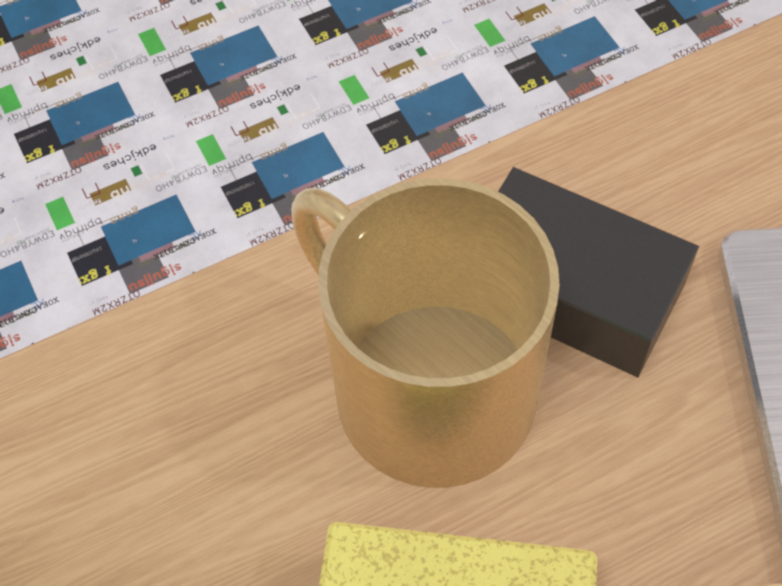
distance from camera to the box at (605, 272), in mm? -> Around 477 millimeters
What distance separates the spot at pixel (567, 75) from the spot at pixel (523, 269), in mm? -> Around 959 millimeters
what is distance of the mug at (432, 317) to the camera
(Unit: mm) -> Around 502 millimeters
